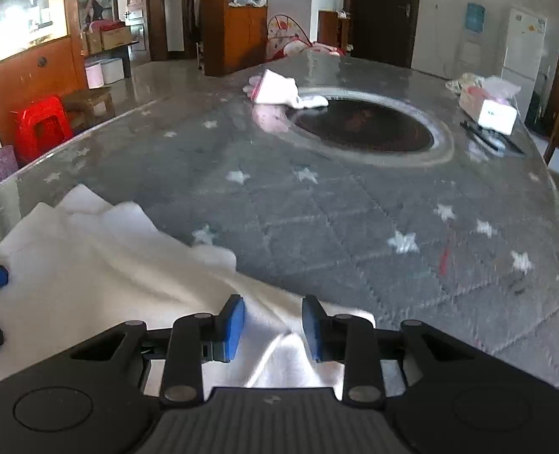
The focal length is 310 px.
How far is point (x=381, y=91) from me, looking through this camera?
It's 60.2 centimetres away.
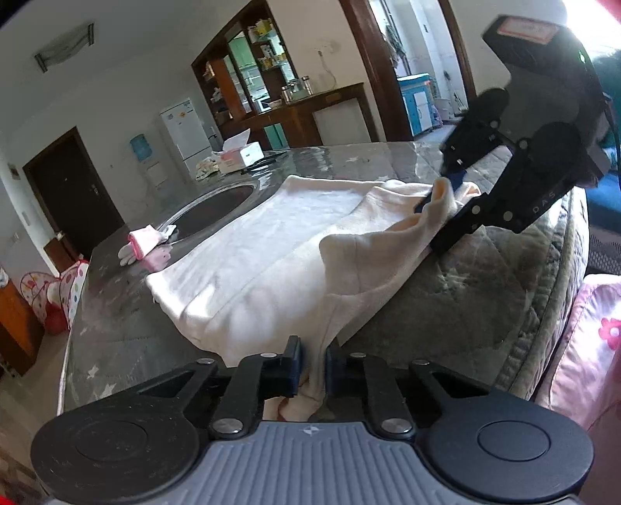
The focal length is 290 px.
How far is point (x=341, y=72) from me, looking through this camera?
It's 204.0 centimetres away.
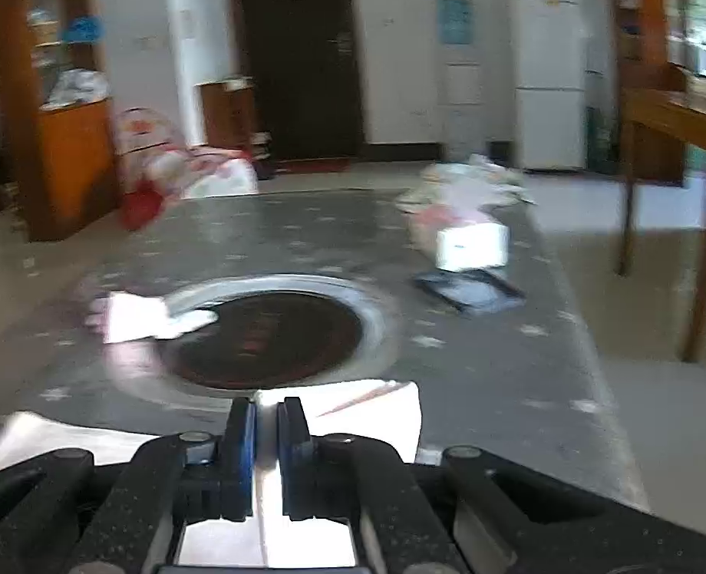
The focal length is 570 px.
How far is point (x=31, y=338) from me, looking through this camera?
It's 62.3 centimetres away.
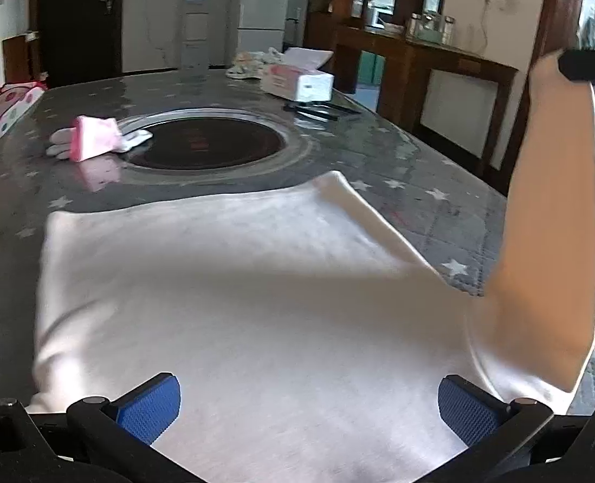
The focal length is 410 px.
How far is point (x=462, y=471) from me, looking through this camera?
It's 6.0 centimetres away.
